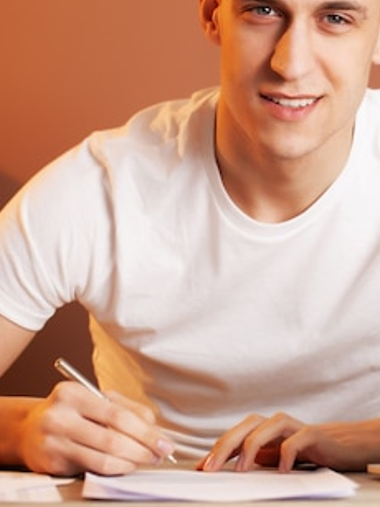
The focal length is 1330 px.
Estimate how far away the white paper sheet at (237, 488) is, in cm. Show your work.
Edges: (82, 486), (358, 486)
True size ~ 24.3 cm
Size in the image = 358 - 82 = 276 px
Distance from the camera = focal length * true size / size in the image = 1330 * 24.3 / 276 = 117.1 cm
